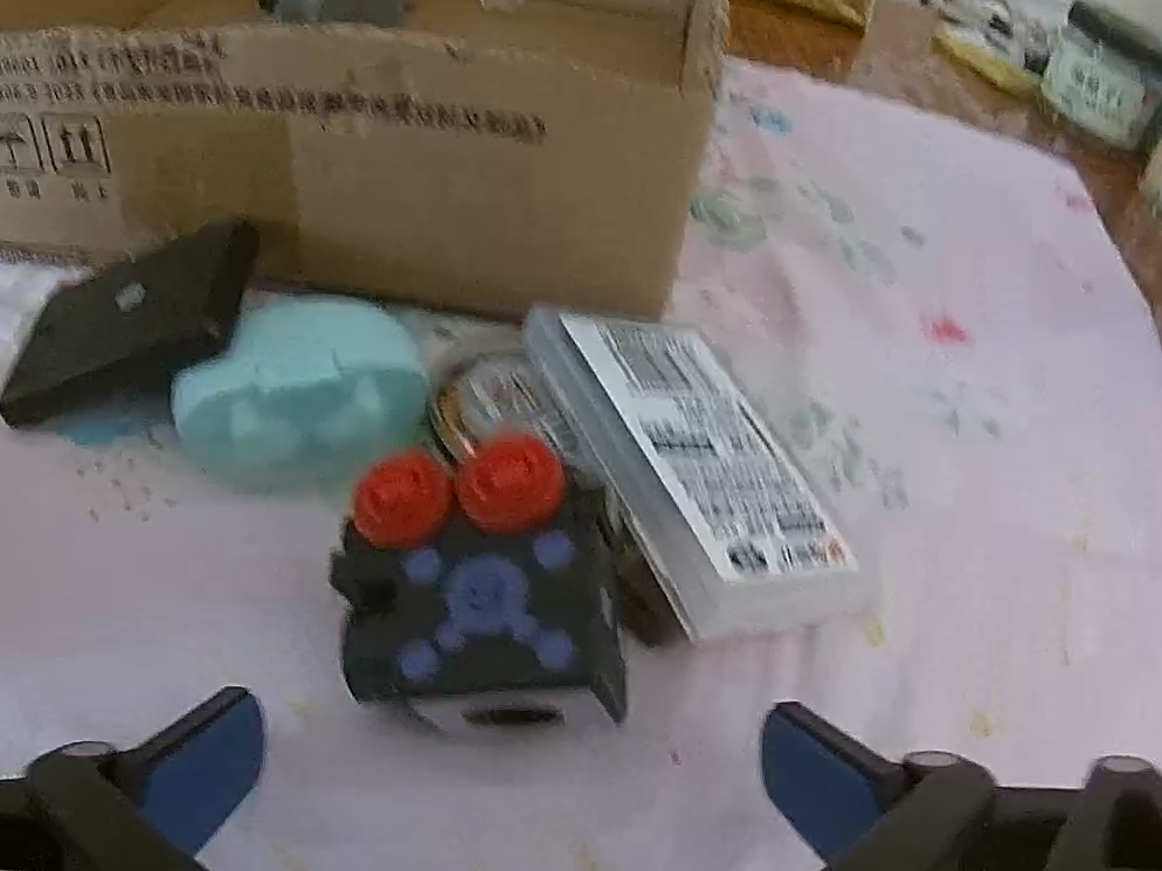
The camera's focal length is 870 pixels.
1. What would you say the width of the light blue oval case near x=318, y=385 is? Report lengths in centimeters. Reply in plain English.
A gripper closing on the light blue oval case near x=318, y=385 needs an opening of about 5.7 cm.
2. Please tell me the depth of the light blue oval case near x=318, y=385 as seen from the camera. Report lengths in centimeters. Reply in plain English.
The depth of the light blue oval case near x=318, y=385 is 18.4 cm.
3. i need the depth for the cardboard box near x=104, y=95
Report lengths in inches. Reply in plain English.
In camera coordinates, the cardboard box near x=104, y=95 has a depth of 7.4 in.
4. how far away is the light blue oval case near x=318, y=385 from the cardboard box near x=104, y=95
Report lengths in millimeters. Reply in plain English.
From the cardboard box near x=104, y=95 to the light blue oval case near x=318, y=385 it is 101 mm.
